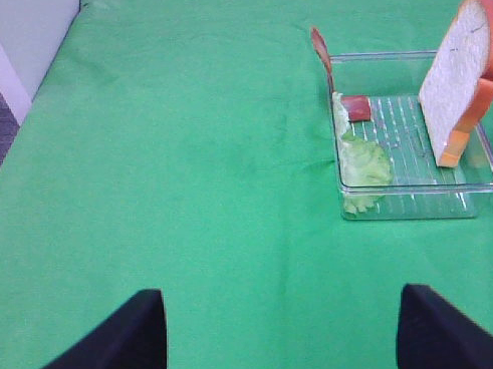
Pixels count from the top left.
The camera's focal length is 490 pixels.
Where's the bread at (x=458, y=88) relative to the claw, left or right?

right

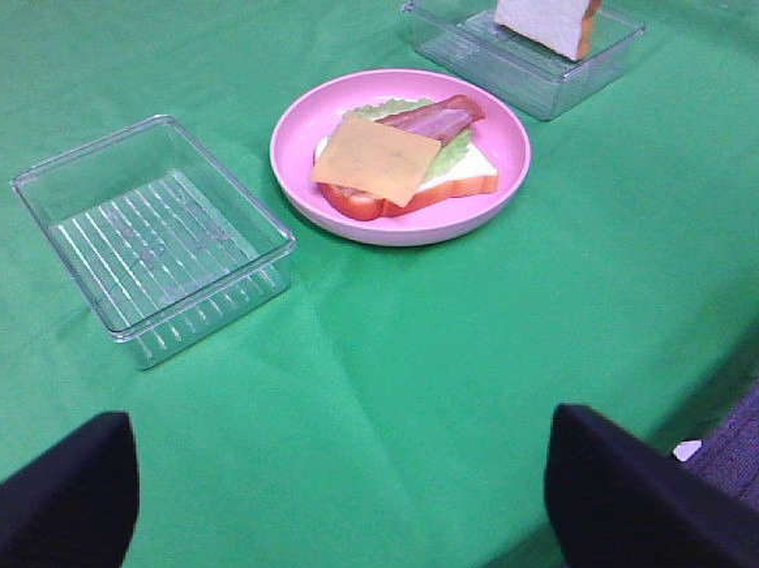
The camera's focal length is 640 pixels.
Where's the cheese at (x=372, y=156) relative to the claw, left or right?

right

